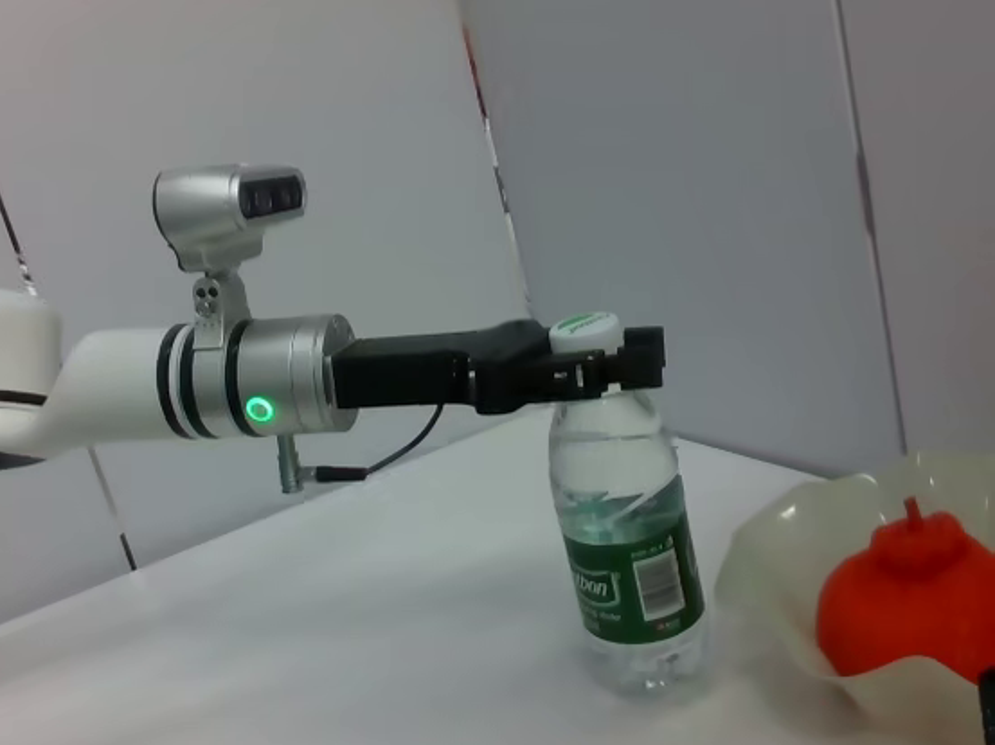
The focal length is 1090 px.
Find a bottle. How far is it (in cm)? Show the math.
Pixel: (618, 486)
Edges: (597, 398), (662, 688)
Size in the image = √((662 − 597)² + (688 − 398)²) = 297 px
True size ≈ 14.6 cm
Distance = focal length × true size ÷ size in the image = 1090 × 14.6 ÷ 297 = 53.6 cm
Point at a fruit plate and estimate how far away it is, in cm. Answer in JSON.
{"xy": [785, 551], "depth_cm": 55.3}
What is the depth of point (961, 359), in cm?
59.0
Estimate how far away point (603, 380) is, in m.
0.50
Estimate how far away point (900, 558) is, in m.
0.47
